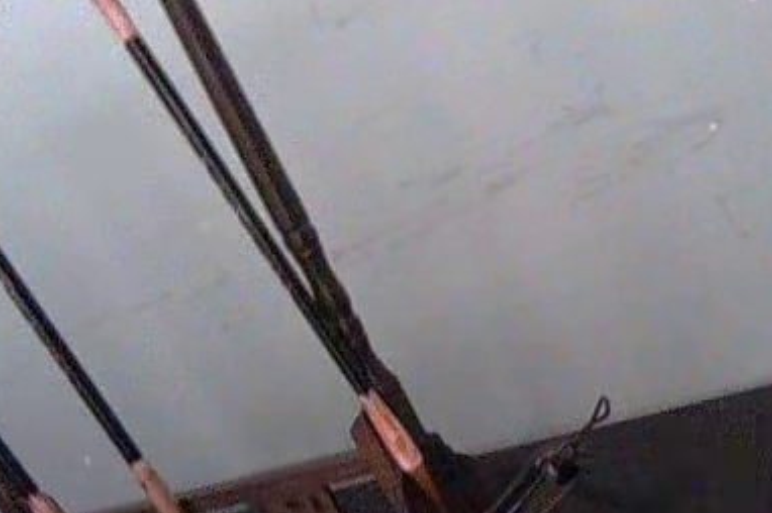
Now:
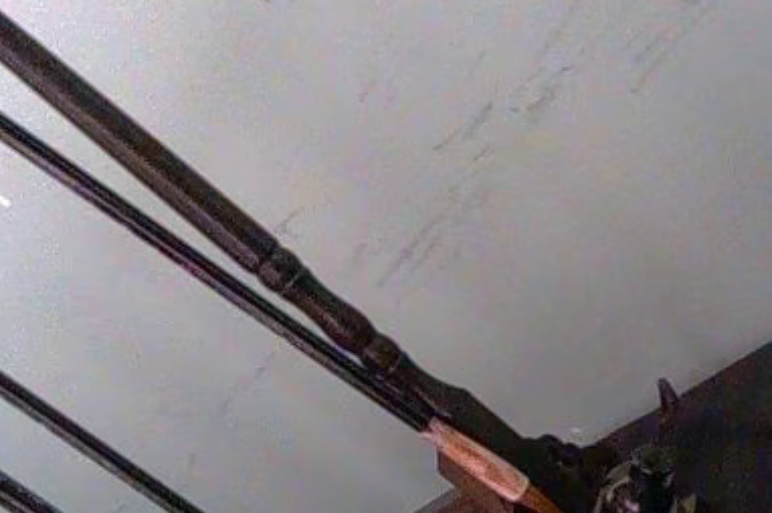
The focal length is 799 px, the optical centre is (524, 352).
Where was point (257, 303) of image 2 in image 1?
[279, 257]
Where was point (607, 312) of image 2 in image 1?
[481, 361]
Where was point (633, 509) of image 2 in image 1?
[551, 473]
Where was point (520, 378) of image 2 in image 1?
hidden
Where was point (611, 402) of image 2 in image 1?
[453, 436]
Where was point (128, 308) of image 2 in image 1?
[41, 203]
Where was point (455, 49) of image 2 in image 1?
[451, 120]
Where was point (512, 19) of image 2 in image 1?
[503, 118]
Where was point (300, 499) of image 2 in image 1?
hidden
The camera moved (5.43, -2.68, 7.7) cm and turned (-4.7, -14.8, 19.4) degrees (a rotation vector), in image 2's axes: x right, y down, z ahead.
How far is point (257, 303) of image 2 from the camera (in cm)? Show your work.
Same point in image 1: (279, 257)
Lens distortion: small
Corrected for the turn = (279, 257) rotated by (4.7, 14.8, -19.4) degrees = (460, 247)
Disparity in x = 460 - 257 = 203 px
Pixels from centre = 460 - 524 = -64 px
Depth = (focal length * move right - pixels from centre * move ahead) / disparity = (799 * 5.43 - (-64) * 7.7) / 203 = (4338.57 - (-492.8)) / 203 = 4831.37 / 203 = 23.8 cm
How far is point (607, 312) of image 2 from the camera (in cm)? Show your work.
Same point in image 1: (481, 361)
Lens distortion: small
Corrected for the turn = (481, 361) rotated by (4.7, 14.8, -19.4) degrees = (680, 275)
Disparity in x = 680 - 607 = 73 px
Pixels from centre = 680 - 524 = 156 px
Depth = (focal length * move right - pixels from centre * move ahead) / disparity = (799 * 5.43 - 156 * 7.7) / 73 = (4338.57 - 1201.2) / 73 = 3137.37 / 73 = 43.0 cm
